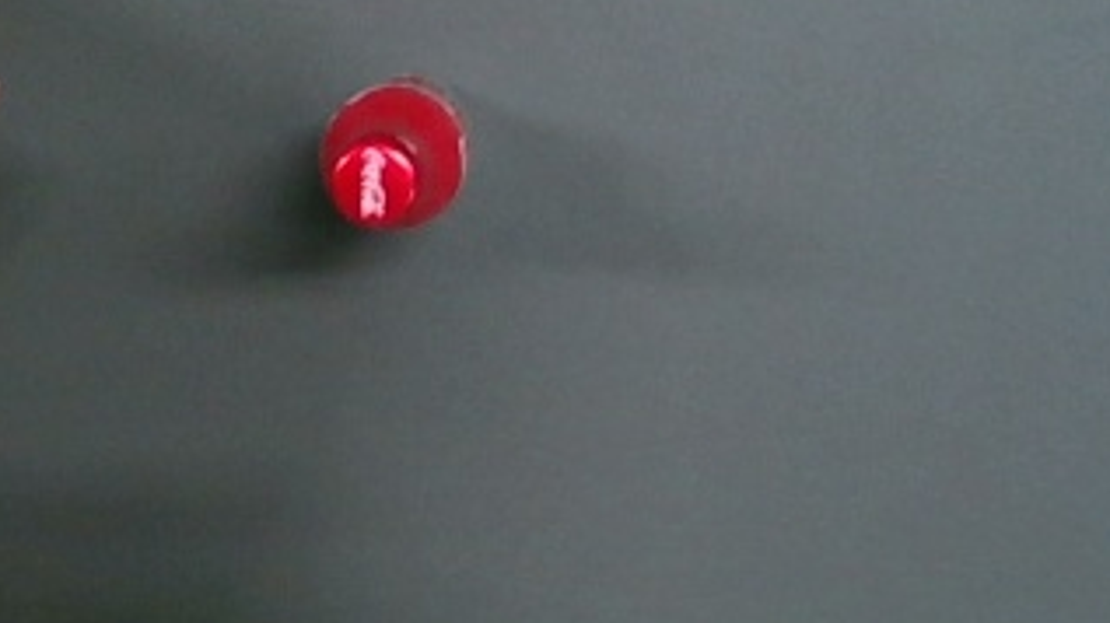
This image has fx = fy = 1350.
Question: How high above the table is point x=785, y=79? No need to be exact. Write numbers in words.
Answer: zero inches

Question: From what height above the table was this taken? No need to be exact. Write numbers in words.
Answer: twenty-four inches

